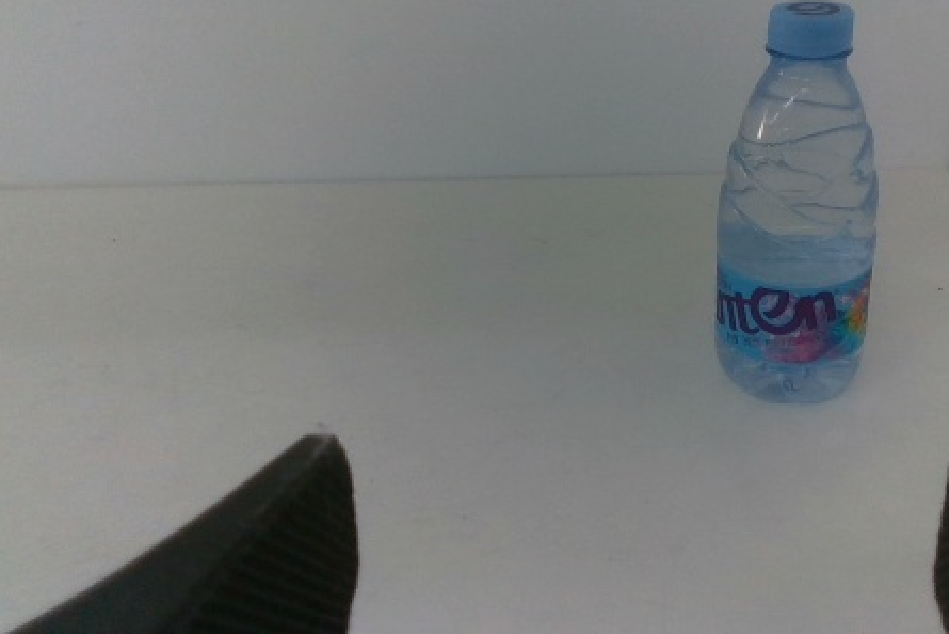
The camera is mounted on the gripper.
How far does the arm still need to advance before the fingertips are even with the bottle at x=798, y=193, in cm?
25.3 centimetres.

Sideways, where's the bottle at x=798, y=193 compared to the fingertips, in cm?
6.9 centimetres right.

